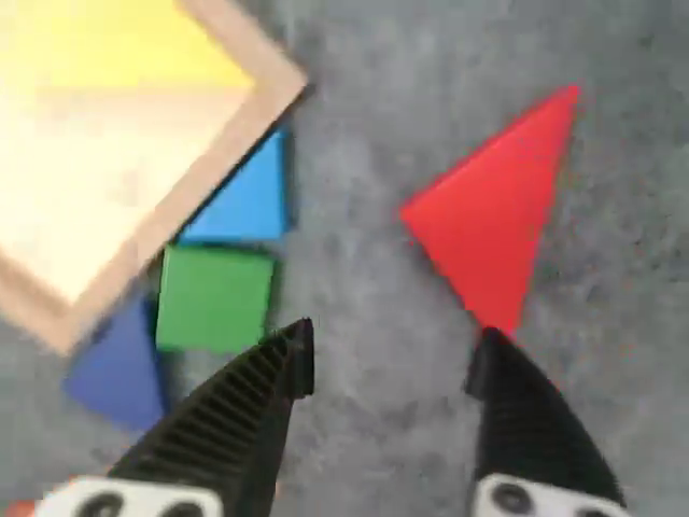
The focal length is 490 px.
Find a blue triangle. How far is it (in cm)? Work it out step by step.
Pixel: (244, 212)
Opposite edges: (227, 183), (282, 235)
Size in pixels = √((282 − 227)² + (235 − 183)²) = 76 px
Physical size ≈ 2.4 cm
Distance = focal length × physical size / size in pixels = 490 × 2.4 / 76 = 15.5 cm
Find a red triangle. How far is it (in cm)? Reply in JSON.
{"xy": [477, 221], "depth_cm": 16.6}
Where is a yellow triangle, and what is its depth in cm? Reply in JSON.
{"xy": [62, 43], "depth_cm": 13.5}
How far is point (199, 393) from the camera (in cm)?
9.7
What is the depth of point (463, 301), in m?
0.173
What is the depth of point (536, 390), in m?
0.099
